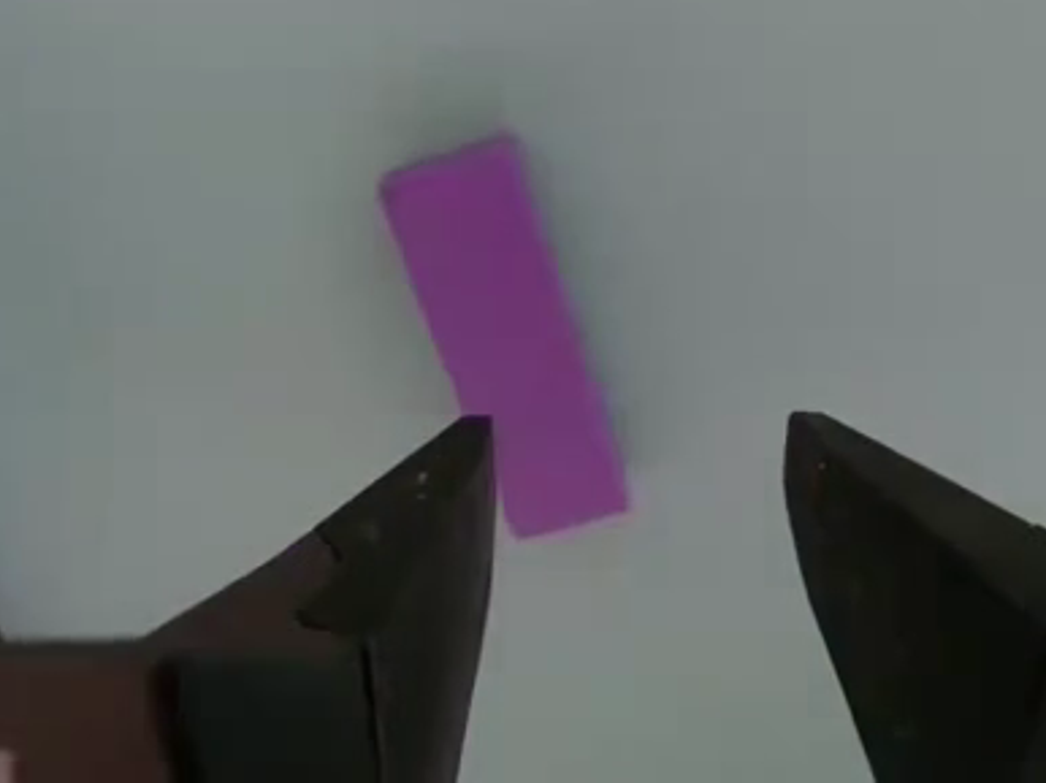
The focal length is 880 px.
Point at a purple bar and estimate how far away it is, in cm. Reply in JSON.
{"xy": [502, 337], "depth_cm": 15.6}
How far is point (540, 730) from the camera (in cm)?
21.2
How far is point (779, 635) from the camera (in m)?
0.204
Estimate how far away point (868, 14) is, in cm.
15.6
